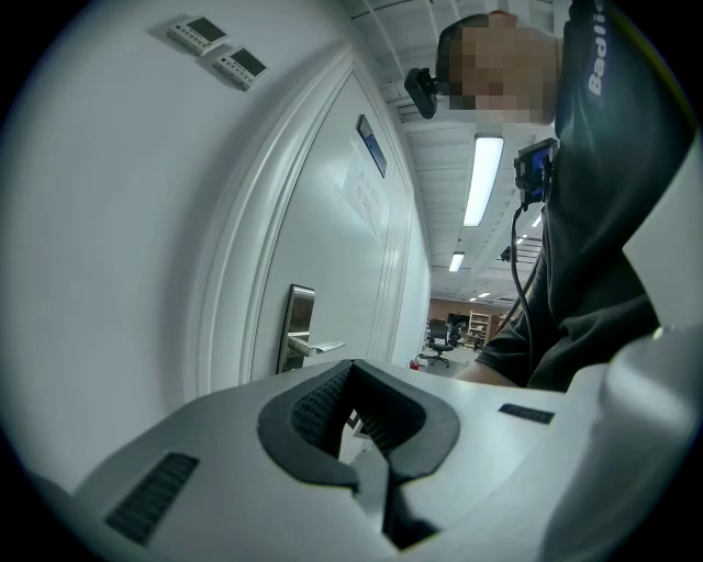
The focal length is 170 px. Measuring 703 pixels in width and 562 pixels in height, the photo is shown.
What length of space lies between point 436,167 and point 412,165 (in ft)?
0.91

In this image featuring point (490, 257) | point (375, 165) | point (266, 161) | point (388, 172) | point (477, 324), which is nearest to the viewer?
point (266, 161)

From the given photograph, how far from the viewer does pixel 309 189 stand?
34.5 centimetres

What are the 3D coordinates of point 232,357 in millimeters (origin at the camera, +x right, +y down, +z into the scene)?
(-188, 121, 214)

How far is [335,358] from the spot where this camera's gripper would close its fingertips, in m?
0.45

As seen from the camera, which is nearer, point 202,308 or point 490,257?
point 202,308

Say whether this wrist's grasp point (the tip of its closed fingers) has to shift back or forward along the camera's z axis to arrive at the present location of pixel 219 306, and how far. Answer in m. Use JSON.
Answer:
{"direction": "forward", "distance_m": 0.079}

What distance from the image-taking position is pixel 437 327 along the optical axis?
12.231 ft

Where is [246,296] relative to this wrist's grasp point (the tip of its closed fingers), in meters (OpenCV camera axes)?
(-0.177, -0.027, 0.130)

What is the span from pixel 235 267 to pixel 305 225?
0.617 feet

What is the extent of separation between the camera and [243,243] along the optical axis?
0.22 meters

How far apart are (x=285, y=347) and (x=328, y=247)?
0.875ft

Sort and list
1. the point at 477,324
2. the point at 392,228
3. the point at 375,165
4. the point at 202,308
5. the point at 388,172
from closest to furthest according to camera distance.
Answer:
the point at 202,308 < the point at 375,165 < the point at 388,172 < the point at 392,228 < the point at 477,324

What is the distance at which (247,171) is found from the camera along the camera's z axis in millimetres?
195

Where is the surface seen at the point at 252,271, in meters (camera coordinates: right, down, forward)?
(-0.162, -0.014, 0.245)

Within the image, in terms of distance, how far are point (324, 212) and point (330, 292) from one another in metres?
0.21

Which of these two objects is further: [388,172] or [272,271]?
[388,172]

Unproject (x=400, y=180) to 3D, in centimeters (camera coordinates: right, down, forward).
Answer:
(32.1, -66.6, 98.2)

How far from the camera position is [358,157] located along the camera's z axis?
50.8 centimetres

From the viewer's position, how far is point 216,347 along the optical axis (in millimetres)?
186

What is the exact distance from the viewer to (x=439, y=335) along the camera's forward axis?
362.7 centimetres

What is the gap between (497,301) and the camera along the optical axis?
14.369 ft

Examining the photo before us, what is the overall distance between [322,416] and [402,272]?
111.6cm

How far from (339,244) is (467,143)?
5.179 ft

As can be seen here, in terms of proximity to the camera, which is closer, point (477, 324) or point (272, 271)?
point (272, 271)

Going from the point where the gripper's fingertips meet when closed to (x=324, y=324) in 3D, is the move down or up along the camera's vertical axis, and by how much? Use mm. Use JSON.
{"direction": "down", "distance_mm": 69}

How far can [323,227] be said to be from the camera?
40.6 centimetres
